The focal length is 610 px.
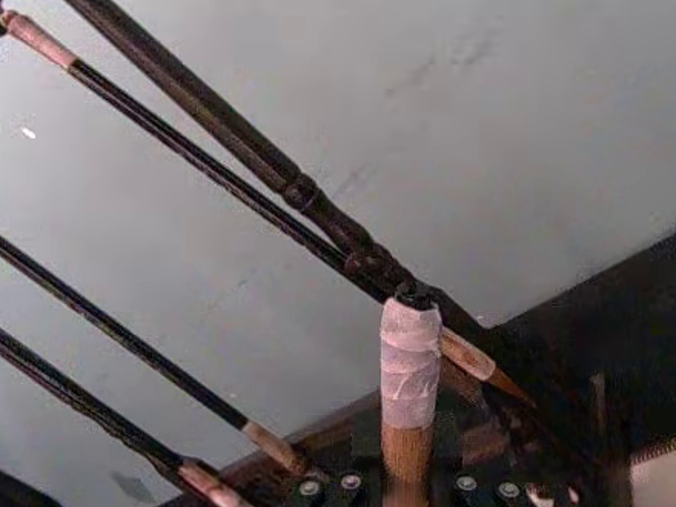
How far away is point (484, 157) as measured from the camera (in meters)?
0.374

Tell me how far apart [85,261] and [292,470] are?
1.072 ft

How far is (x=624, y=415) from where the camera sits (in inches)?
11.56

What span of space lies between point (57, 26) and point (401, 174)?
0.249 meters

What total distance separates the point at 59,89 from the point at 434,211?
0.283m

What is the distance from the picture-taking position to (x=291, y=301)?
20.37 inches

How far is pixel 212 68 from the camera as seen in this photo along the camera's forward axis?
1.285 feet

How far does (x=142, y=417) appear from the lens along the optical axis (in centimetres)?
72.0

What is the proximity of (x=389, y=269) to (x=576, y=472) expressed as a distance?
121 millimetres

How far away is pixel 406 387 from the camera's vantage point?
0.437ft

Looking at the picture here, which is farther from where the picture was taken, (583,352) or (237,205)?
(237,205)

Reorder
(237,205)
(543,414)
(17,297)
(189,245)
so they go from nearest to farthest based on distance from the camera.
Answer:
1. (543,414)
2. (237,205)
3. (189,245)
4. (17,297)

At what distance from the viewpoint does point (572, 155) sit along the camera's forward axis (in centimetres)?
35.5

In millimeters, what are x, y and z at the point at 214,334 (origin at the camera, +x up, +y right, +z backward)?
(-75, -115, -577)

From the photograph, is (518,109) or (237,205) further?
(237,205)

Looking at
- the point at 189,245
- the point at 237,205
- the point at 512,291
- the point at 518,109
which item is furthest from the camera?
the point at 189,245

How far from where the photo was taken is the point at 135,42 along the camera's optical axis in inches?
8.14

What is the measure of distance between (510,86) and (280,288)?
25.7 centimetres

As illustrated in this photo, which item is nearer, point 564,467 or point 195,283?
point 564,467

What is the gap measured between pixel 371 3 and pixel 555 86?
0.114 metres

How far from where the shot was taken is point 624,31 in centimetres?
30.2

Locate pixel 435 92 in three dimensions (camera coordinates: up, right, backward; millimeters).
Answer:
(96, 59, -357)

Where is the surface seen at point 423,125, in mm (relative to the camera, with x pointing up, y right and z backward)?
(80, 53, -373)
